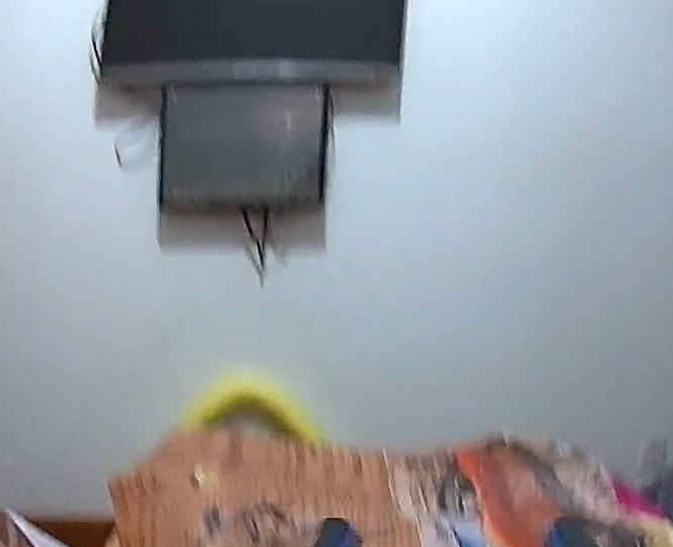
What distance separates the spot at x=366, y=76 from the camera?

~1.44 m

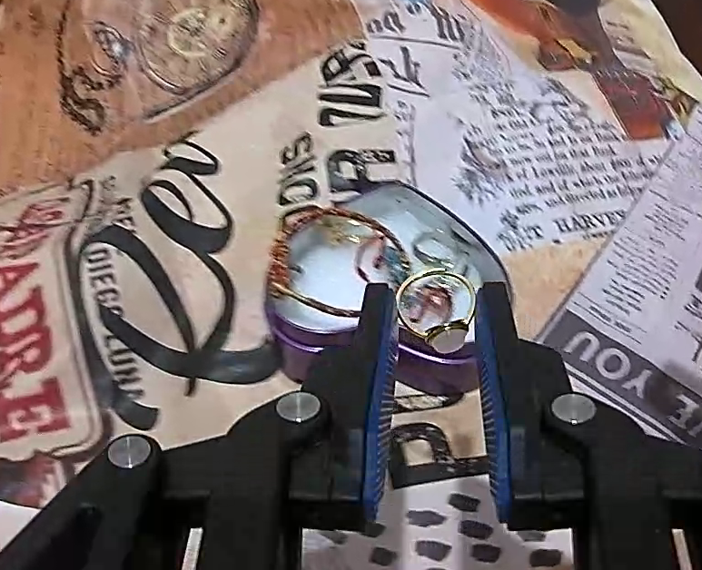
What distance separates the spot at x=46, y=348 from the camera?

~0.24 m

